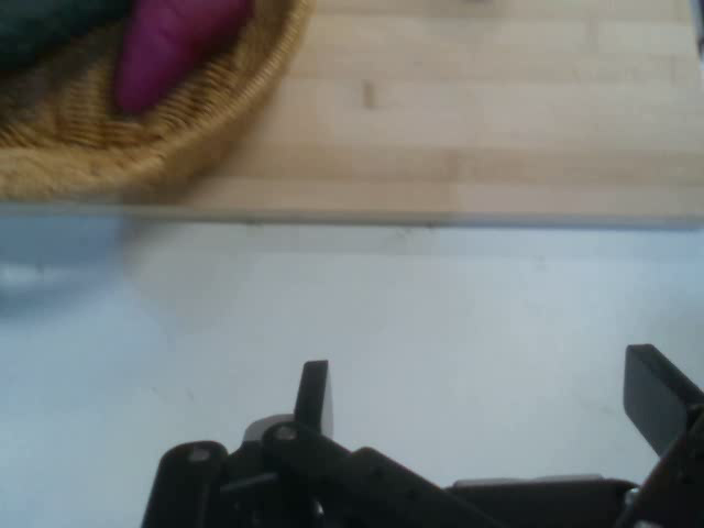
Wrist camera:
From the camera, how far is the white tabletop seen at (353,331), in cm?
Estimated at 39.0 cm.
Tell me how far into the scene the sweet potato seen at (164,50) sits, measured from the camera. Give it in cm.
Around 38.5 cm.
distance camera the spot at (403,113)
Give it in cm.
Approximately 42.9 cm.
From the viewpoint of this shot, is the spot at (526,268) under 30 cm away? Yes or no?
No.
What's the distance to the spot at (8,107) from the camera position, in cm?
Looks like 40.7 cm.
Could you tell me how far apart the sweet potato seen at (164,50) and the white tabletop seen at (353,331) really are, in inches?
7.7 in or so.
